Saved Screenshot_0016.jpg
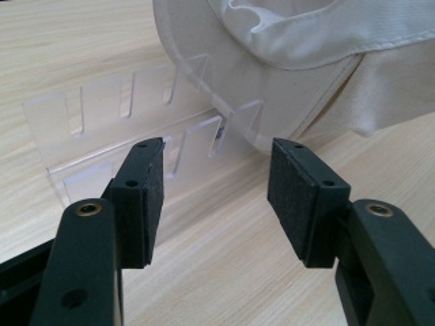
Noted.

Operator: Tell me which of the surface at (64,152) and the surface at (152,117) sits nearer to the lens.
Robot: the surface at (64,152)
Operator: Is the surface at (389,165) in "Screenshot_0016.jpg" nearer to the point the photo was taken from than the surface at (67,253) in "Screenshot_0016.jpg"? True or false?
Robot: false
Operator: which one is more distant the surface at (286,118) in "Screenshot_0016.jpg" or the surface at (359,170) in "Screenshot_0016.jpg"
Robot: the surface at (359,170) in "Screenshot_0016.jpg"
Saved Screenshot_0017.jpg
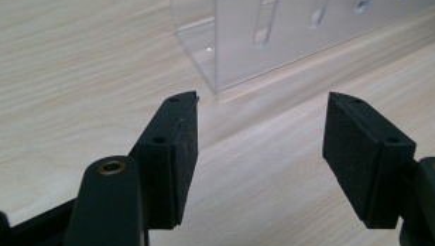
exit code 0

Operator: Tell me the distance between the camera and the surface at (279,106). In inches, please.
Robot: 7.3 inches
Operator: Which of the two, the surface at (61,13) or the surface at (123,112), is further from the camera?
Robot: the surface at (61,13)
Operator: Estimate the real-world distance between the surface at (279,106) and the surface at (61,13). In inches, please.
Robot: 6.8 inches
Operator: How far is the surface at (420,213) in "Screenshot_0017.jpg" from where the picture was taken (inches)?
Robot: 2.7 inches
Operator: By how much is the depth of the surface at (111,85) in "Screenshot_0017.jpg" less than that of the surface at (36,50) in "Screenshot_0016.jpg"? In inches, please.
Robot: 4.2 inches
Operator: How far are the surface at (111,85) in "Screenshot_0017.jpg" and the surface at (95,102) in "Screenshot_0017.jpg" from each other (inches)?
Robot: 0.6 inches
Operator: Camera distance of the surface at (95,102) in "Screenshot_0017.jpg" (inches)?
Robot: 7.4 inches
